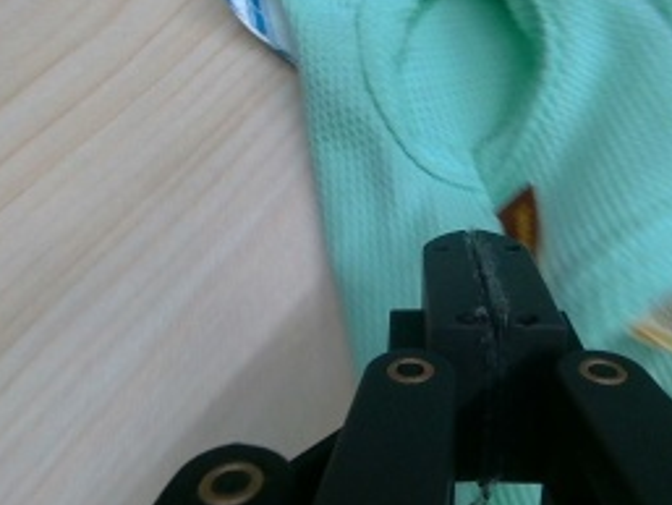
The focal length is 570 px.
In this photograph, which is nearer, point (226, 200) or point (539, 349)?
point (539, 349)

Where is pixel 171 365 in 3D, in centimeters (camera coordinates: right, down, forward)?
(-3.9, 2.7, 14.4)

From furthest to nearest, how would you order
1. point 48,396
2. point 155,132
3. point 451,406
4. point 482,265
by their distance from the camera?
point 155,132
point 48,396
point 482,265
point 451,406

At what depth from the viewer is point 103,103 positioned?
16.8 cm

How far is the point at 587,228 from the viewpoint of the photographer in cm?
11.4

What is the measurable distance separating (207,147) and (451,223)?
0.072 meters

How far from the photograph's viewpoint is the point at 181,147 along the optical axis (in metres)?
0.162

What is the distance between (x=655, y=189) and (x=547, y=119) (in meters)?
0.031

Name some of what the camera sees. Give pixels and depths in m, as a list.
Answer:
- green fabric (613, 126): 0.126 m

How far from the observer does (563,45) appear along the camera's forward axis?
0.447ft

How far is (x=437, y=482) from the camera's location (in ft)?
0.169

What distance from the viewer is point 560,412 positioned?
65 millimetres

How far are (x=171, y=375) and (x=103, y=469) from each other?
24 mm

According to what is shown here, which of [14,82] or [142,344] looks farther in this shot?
[14,82]

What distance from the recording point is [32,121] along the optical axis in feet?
0.547

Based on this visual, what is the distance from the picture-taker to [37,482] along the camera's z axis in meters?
0.137

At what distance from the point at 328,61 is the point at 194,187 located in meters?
0.050

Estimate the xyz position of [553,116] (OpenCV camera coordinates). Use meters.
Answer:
(0.053, -0.033, 0.133)
